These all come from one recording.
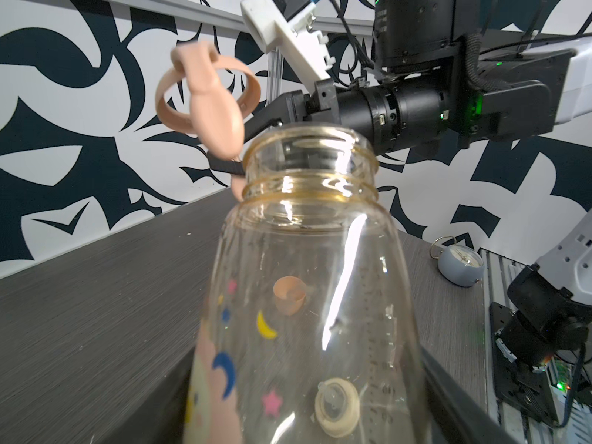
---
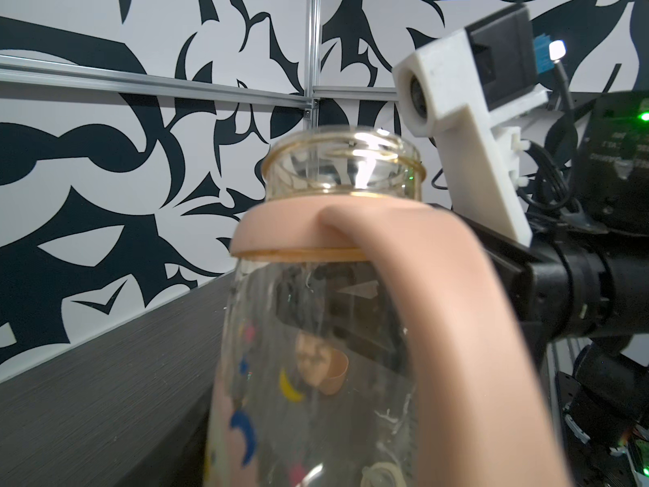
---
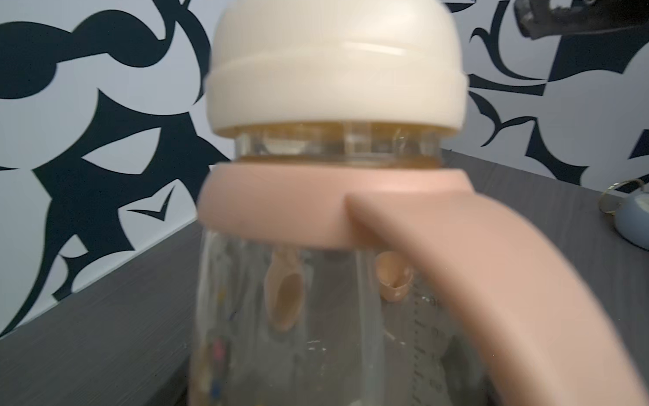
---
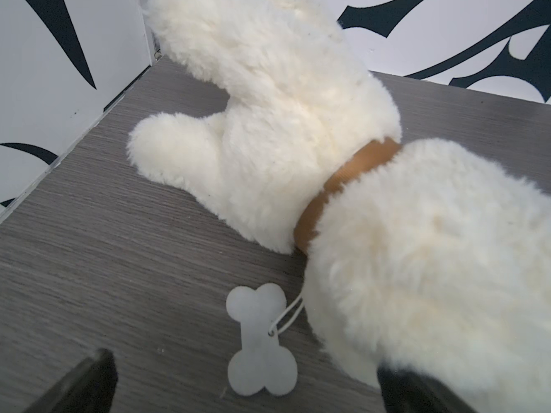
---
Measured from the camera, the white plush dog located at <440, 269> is 3 inches away.
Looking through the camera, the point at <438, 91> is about 15 inches away.
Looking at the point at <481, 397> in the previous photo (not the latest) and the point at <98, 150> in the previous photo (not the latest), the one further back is the point at <98, 150> in the previous photo (not the latest).
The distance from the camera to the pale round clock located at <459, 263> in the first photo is 21 inches.
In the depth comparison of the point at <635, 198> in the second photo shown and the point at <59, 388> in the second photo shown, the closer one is the point at <635, 198> in the second photo shown.
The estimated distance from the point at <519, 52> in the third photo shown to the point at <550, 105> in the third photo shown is 5 inches.
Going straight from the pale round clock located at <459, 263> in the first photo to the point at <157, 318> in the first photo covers 23 inches.
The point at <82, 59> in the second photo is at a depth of 17 inches.
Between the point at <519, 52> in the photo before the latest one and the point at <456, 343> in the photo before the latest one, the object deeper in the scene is the point at <519, 52> in the photo before the latest one.
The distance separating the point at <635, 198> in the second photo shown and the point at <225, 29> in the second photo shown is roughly 28 inches.
